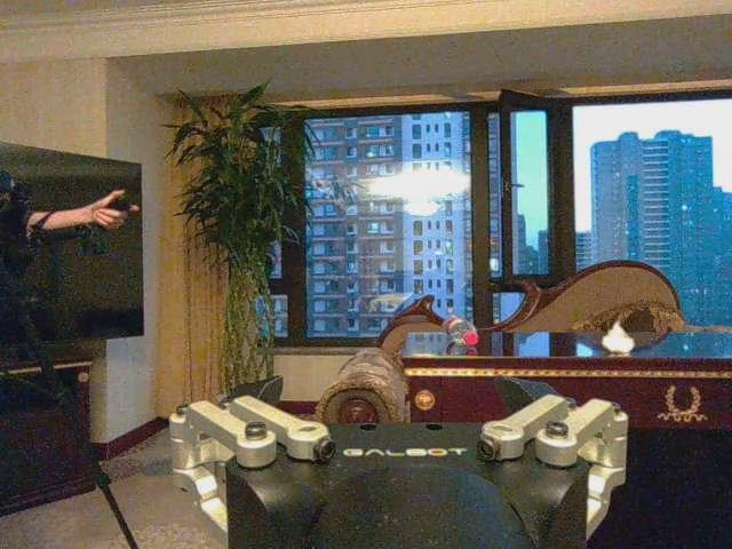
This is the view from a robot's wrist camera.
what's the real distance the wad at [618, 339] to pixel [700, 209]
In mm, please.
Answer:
2846 mm.
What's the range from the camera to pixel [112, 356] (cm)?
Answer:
246.4 cm.
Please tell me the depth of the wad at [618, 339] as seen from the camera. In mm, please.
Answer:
976 mm.
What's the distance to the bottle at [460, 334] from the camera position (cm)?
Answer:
113.9 cm.
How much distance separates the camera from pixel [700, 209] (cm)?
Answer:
310.9 cm.
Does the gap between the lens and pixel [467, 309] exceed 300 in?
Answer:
No.
